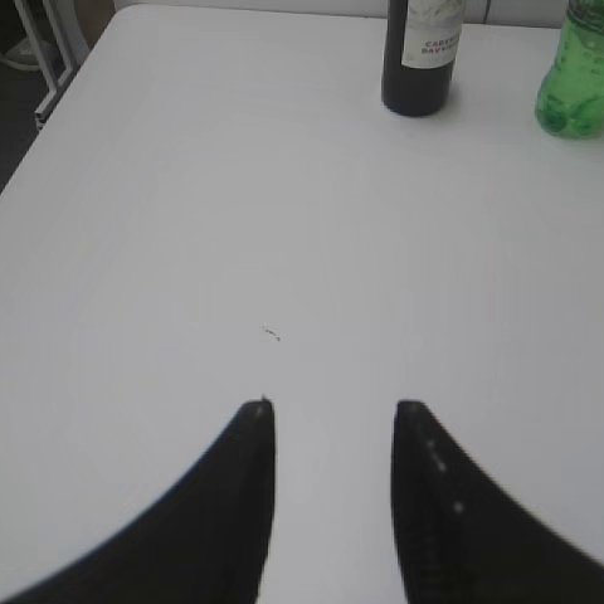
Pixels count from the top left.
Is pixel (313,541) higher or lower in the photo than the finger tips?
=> lower
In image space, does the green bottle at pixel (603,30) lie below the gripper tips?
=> no
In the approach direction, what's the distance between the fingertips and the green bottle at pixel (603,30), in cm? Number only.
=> 36.7
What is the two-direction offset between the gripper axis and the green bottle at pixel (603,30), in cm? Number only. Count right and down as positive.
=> (+19.0, -8.6)
